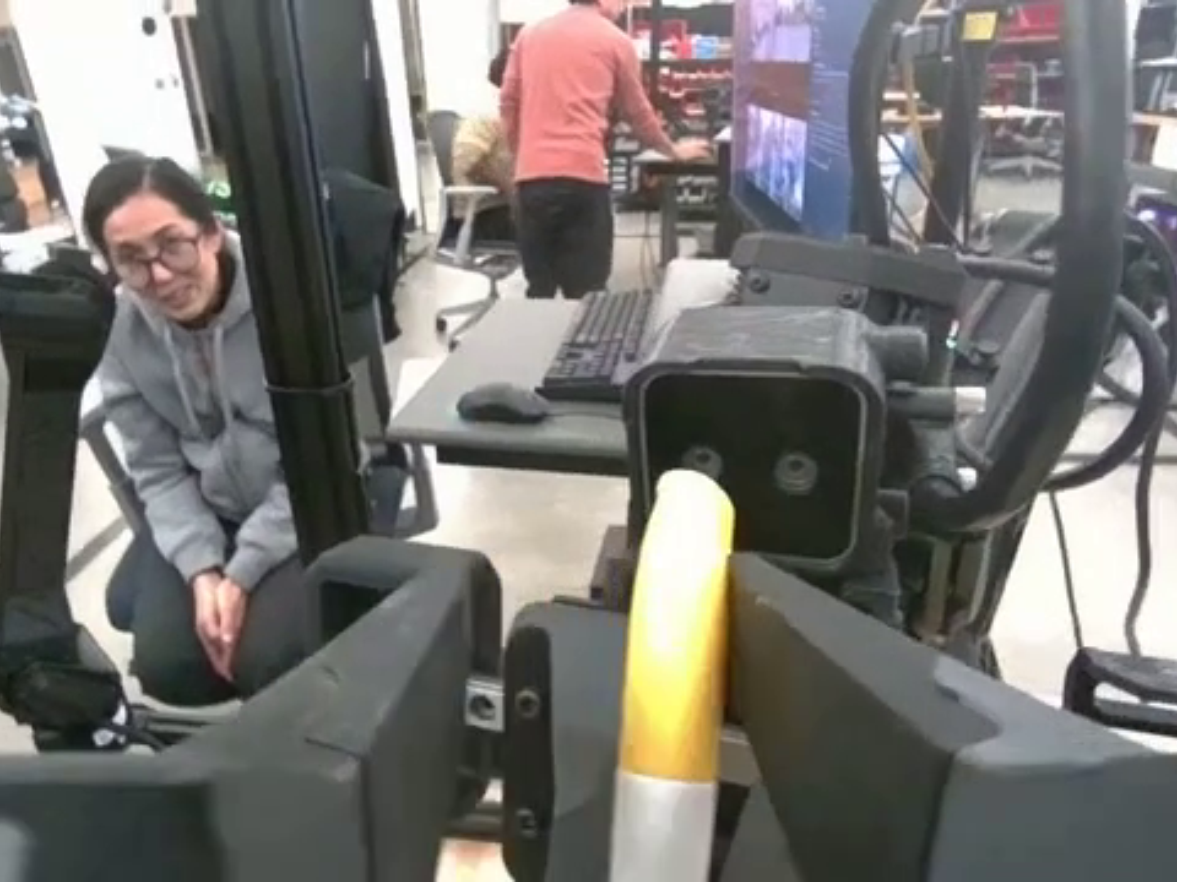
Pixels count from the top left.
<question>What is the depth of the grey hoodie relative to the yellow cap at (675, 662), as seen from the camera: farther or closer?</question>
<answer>farther</answer>
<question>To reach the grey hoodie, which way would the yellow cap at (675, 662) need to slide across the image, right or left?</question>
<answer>left</answer>
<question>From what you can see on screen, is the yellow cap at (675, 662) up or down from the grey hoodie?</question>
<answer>down</answer>
